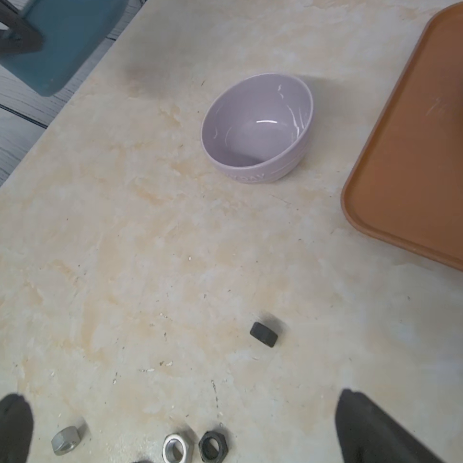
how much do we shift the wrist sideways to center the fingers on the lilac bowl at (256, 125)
right: 78 mm

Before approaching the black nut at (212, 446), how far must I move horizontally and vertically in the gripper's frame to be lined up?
right: 21 mm / down: 193 mm

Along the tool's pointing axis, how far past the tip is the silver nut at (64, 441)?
around 124 mm

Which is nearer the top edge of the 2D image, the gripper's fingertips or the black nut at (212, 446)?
the gripper's fingertips

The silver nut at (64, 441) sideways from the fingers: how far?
left: 118 mm

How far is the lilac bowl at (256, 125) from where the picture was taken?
around 366 mm

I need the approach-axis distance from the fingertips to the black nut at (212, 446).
around 98 mm

